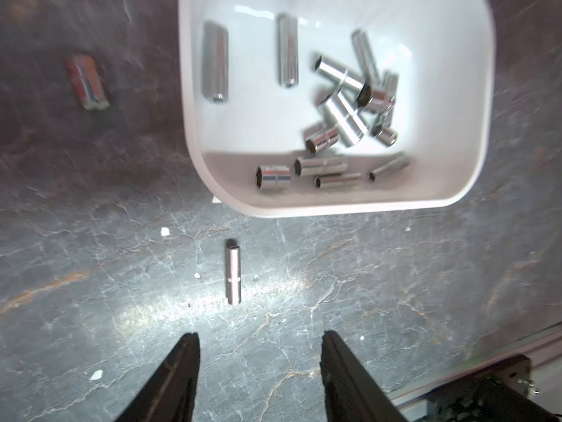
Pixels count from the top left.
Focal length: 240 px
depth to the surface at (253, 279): 21.6cm
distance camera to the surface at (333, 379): 8.2cm
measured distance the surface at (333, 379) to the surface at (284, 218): 14.9cm
